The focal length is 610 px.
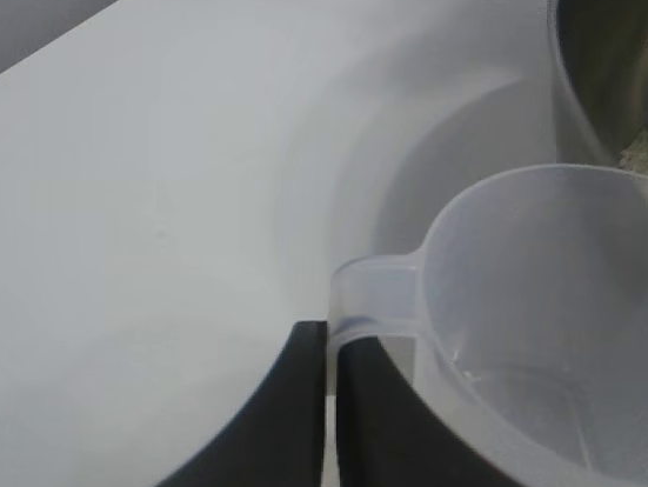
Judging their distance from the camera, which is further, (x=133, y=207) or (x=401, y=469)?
(x=133, y=207)

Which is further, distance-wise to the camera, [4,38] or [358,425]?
[4,38]

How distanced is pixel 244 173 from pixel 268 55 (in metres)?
0.085

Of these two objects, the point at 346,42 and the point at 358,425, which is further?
the point at 346,42

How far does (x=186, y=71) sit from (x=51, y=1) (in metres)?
0.116

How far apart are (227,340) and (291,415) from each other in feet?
0.562

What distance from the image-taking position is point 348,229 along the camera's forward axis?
27.7 centimetres

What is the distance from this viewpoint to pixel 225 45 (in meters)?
0.350

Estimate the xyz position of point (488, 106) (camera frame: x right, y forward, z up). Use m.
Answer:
(0.085, 0.307, 0.071)

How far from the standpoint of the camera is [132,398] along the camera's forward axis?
0.241 metres

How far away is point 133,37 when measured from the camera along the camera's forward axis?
1.160ft

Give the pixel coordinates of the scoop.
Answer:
[566, 307]

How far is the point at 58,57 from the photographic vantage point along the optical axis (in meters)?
0.346

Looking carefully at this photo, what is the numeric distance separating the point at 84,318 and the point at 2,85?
16.4cm

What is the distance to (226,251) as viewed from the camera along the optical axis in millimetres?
275

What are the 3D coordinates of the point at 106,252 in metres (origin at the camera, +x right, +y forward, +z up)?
(-0.100, 0.279, -0.004)

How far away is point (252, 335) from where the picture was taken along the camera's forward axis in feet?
0.824

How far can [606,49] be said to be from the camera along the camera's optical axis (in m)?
0.261
